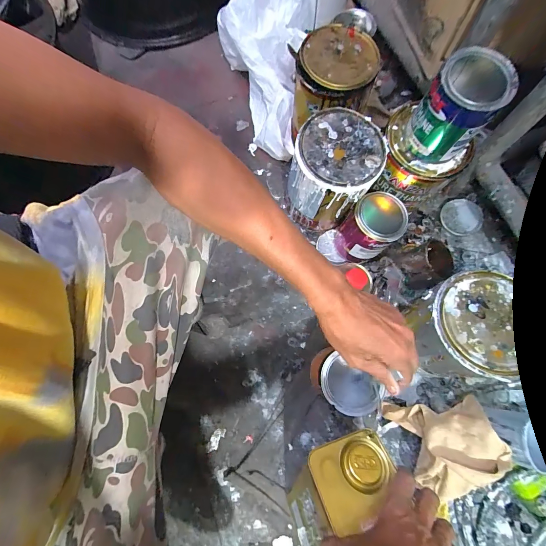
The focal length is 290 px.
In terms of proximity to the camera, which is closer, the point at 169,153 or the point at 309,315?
the point at 169,153

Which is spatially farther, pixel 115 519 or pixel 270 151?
pixel 270 151

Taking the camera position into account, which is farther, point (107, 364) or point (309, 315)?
point (309, 315)

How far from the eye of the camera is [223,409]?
0.603m

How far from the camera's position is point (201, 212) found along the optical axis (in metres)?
0.273

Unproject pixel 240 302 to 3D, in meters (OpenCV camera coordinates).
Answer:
(-0.074, 0.067, 0.655)

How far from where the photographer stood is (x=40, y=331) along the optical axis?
235mm

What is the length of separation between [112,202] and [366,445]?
0.432 metres

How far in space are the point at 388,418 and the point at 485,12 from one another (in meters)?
0.738

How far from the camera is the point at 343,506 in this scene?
0.333 m

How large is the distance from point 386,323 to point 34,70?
0.341 m

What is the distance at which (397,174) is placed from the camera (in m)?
0.549

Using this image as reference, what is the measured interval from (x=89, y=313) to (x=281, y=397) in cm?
42.3

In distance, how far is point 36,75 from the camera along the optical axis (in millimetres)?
181

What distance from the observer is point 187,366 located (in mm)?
617

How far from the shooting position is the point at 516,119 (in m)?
0.494

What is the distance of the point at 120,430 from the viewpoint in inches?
10.80

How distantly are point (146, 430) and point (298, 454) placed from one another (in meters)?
0.383

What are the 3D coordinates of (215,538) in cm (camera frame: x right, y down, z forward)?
(-11.0, 50.4, 54.8)

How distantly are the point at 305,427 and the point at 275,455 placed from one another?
0.081 meters

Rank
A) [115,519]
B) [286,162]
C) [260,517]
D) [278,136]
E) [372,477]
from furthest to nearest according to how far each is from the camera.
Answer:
[286,162] > [278,136] > [260,517] > [372,477] > [115,519]

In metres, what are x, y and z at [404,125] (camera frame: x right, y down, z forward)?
(0.246, -0.276, 0.540)

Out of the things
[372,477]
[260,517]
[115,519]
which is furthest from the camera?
[260,517]
